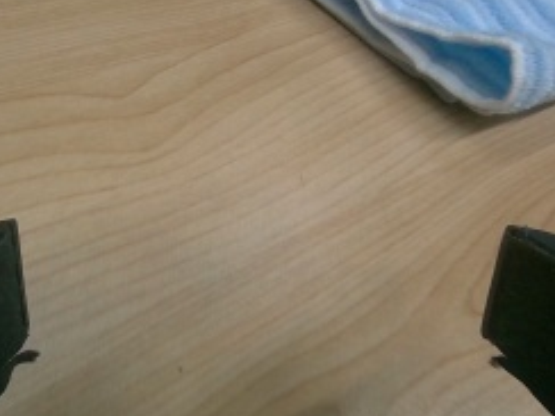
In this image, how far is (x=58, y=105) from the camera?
0.512ft

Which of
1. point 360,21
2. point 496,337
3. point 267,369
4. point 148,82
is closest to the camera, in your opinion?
point 496,337

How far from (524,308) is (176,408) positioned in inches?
2.97

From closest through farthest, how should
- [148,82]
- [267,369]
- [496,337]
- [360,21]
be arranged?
[496,337]
[267,369]
[148,82]
[360,21]

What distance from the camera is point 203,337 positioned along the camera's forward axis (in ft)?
0.407

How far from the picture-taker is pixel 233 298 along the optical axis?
0.132 metres

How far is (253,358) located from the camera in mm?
125

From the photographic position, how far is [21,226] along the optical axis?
12.8 cm

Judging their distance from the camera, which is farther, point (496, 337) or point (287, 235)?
point (287, 235)

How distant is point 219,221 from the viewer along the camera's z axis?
14.6cm

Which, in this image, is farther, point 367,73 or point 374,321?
point 367,73

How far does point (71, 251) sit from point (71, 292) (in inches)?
0.49

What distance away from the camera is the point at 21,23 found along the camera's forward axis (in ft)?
0.572

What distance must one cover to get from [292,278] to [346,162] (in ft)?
0.168

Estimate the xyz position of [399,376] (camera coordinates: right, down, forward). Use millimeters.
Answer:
(31, 44, 132)

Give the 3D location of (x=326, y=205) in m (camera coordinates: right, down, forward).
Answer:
(0.015, -0.001, 0.160)

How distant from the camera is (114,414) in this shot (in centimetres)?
10.8

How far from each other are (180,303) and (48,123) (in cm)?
7.4

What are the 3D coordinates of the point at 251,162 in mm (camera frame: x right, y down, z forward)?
(-9, -15, 162)

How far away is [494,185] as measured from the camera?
7.25 inches

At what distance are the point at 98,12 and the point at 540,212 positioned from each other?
0.177 meters

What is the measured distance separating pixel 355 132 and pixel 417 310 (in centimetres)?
6.8

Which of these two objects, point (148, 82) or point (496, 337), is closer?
point (496, 337)
